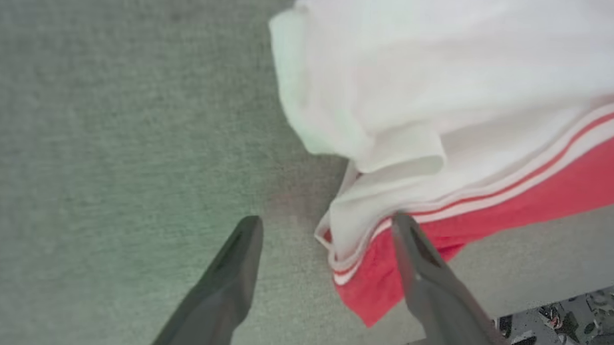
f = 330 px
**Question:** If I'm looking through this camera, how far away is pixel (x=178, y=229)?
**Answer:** Roughly 5.1 in.

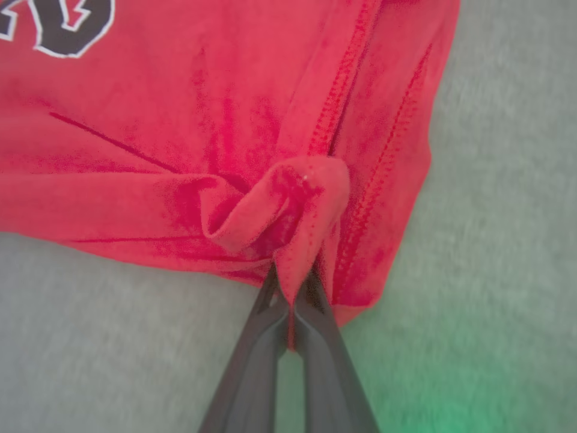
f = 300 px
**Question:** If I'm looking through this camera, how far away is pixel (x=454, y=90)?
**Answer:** Roughly 4.3 in.

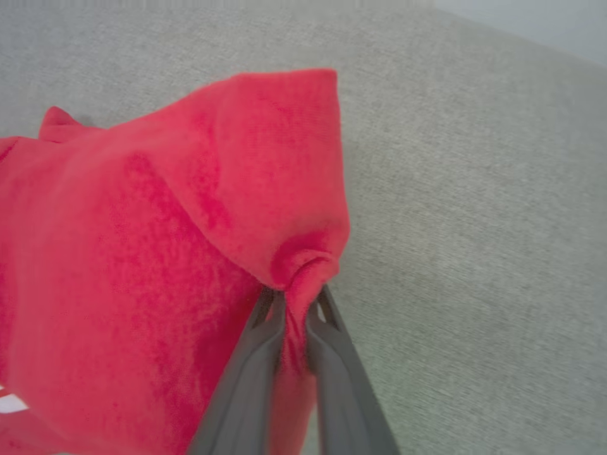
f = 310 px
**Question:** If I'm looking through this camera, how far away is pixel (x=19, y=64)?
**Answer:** Roughly 8.4 in.

